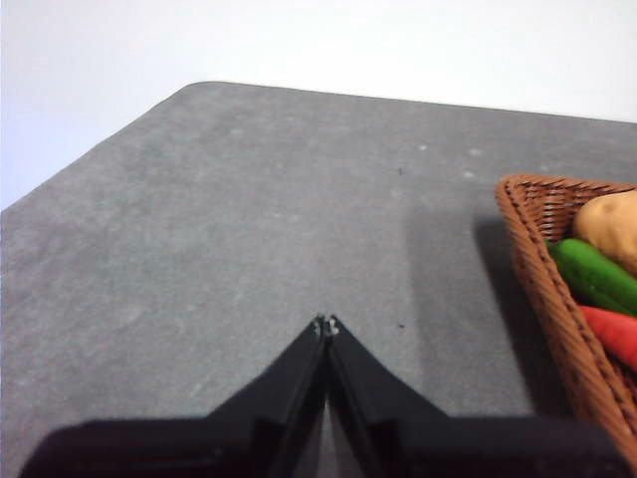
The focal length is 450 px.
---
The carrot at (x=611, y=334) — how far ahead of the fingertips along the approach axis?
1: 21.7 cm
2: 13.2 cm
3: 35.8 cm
2
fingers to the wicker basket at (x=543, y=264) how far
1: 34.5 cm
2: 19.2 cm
2
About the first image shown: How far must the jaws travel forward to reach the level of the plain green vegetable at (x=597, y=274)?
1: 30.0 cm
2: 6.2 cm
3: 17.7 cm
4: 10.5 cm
3
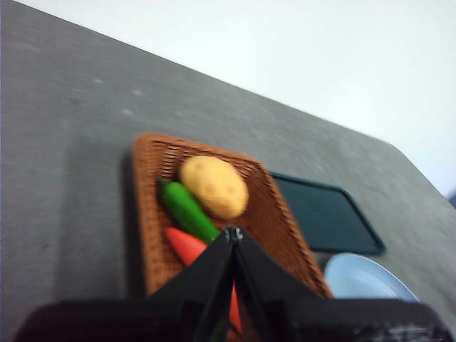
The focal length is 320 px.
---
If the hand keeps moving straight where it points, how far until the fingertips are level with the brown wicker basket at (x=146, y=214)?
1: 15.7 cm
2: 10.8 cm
1
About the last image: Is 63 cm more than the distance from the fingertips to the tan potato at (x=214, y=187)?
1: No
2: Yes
2
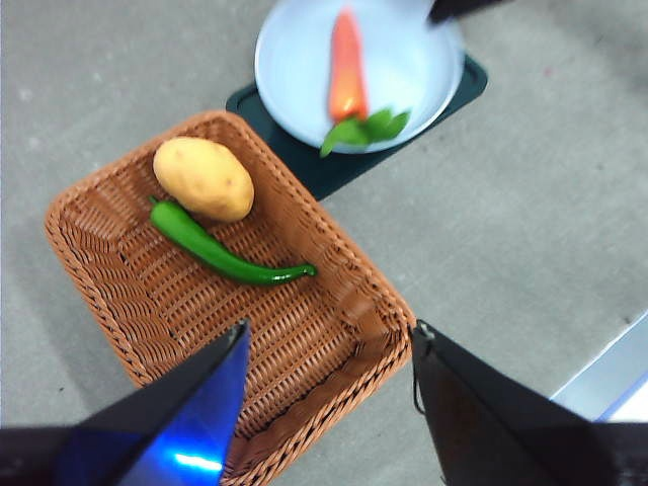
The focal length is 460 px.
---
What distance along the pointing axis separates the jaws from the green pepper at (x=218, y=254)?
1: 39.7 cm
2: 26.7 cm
2
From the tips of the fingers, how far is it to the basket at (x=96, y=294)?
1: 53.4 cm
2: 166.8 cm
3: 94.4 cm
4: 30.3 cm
4
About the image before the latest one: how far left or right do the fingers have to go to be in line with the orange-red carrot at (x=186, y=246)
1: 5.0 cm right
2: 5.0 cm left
2
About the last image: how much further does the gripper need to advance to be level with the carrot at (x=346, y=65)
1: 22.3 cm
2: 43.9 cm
2
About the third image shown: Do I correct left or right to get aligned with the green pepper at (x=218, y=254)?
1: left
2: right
1
